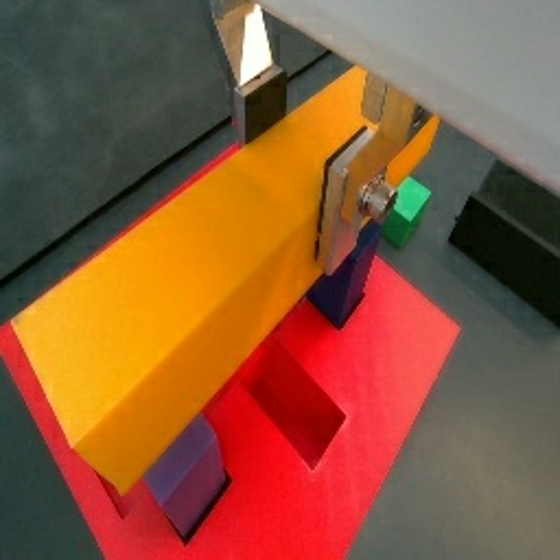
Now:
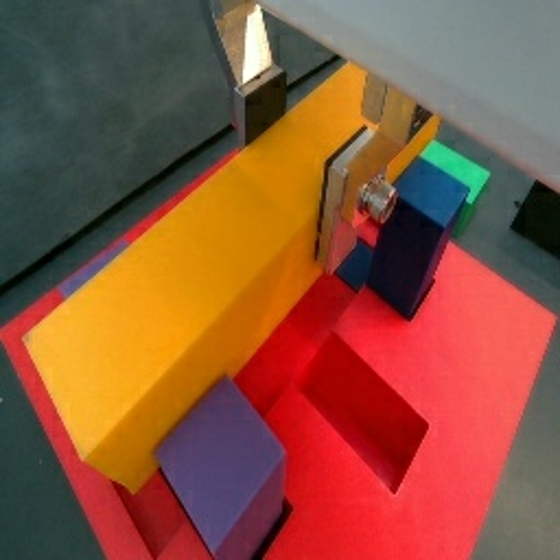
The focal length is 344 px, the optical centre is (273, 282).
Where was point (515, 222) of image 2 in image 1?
[451, 237]
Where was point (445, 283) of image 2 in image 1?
[373, 297]
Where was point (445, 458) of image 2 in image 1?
[355, 442]
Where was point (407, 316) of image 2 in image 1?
[337, 325]
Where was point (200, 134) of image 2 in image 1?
[174, 144]
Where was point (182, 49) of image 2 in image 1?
[158, 64]
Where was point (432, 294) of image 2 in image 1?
[361, 306]
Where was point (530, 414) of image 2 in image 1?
[443, 405]
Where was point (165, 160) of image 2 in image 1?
[141, 169]
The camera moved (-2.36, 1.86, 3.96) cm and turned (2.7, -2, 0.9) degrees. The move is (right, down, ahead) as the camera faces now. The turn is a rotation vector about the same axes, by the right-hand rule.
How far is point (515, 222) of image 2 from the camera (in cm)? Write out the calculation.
Match in image 1: (451, 237)
Lens distortion: small, but non-square pixels can throw off triangulation
Depth by eye ≈ 31.0 cm
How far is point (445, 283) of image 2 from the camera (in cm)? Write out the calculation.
Match in image 1: (373, 297)
Lens distortion: small
With the camera's turn undone = (373, 297) rotated by (-2.7, 2, -0.9) degrees = (387, 312)
Parallax in x = 387 - 445 = -58 px
Pixels from centre = 387 - 273 = 114 px
Depth = (focal length × move right - pixels from centre × move ahead) / parallax = (344 × (-2.36) - 114 × 3.96) / (-58) = (-811.84 - 451.44) / (-58) = -1263.28 / (-58) = 21.8 cm
